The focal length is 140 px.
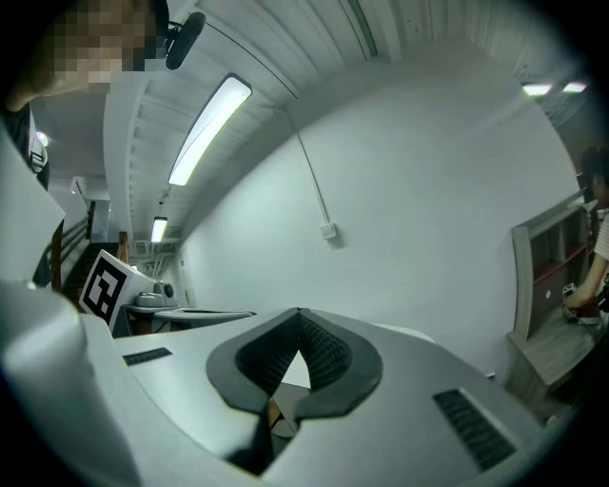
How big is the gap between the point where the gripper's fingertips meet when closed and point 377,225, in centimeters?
77.6

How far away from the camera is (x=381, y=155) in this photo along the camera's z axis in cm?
71.4

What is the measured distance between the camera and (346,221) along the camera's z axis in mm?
841

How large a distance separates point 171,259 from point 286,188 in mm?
4377

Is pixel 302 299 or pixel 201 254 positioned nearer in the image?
pixel 302 299

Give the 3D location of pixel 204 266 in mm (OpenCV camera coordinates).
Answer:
(-1581, 429, 1999)

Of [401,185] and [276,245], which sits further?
[276,245]

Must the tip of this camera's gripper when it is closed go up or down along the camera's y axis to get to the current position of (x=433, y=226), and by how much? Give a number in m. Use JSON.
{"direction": "up", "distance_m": 0.120}

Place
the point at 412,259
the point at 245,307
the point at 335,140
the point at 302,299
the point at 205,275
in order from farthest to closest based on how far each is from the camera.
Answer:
the point at 205,275 → the point at 245,307 → the point at 302,299 → the point at 335,140 → the point at 412,259

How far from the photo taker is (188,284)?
102.53 inches

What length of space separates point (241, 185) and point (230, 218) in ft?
1.281

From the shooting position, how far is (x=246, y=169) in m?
1.355

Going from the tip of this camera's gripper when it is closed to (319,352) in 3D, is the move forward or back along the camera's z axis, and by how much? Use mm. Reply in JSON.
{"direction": "back", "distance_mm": 25}

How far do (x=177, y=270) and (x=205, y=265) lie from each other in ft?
7.112

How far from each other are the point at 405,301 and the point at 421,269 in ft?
0.629

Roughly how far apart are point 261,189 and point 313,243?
2.342ft

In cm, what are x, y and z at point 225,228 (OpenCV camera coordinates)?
(-93.8, -13.2, 158.8)

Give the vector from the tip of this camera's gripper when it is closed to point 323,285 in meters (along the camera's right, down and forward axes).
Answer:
(0.135, 0.255, 0.825)

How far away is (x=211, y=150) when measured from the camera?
1280 millimetres

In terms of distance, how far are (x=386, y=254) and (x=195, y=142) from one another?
5.009 ft

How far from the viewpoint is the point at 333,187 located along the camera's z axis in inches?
34.66

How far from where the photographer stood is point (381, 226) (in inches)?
29.09

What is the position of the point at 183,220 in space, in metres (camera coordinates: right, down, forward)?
(-2.476, -0.403, 2.437)

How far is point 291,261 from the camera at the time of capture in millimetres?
1068

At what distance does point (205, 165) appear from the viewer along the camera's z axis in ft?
4.693

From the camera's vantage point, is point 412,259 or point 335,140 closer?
point 412,259

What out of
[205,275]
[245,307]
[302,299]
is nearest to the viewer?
[302,299]
